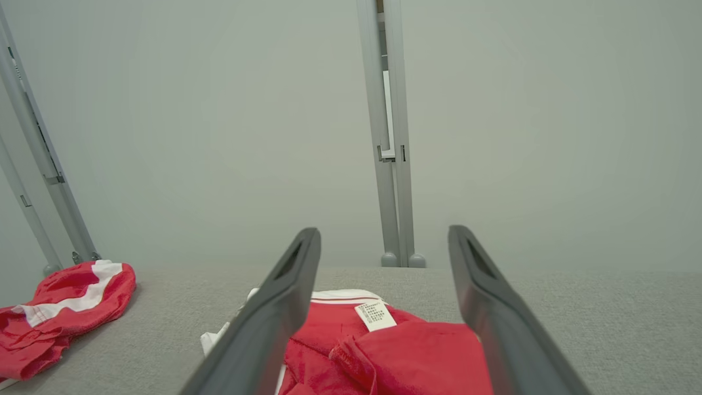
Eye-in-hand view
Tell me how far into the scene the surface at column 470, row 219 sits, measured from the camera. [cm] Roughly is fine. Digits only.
69

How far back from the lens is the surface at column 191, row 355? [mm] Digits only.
340

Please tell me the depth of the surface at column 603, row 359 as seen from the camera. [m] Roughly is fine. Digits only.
0.26

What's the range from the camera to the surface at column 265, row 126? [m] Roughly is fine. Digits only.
0.78

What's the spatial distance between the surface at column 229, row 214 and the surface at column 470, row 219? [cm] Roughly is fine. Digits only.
62

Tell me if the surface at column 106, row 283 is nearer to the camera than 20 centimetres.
nope

